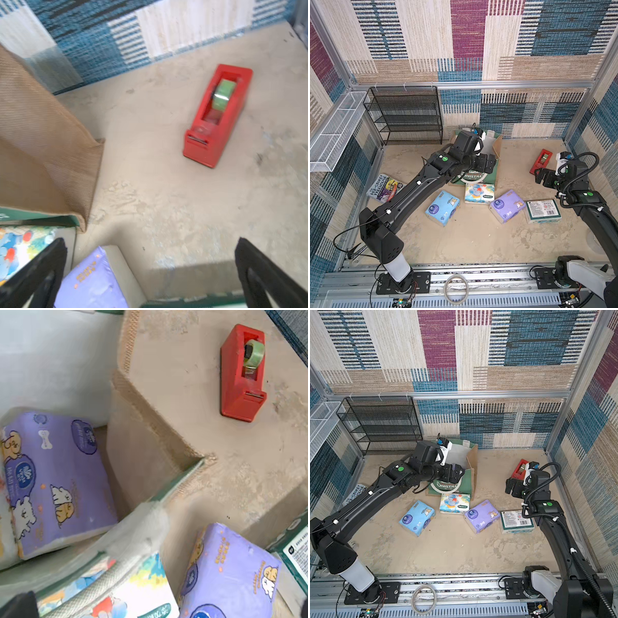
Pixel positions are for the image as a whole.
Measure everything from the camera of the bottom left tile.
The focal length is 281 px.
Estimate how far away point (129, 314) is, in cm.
23.1
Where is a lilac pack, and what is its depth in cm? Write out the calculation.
Pixel: (56, 477)
Edges: (38, 411), (70, 543)
Apparent span = √((70 − 38)² + (543 − 411)²) = 136 px
Physical span ≈ 13.5 cm
Depth = focal length × physical span / apparent span = 281 × 13.5 / 136 = 27.9 cm
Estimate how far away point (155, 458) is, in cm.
22.3
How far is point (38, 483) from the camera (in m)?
0.277
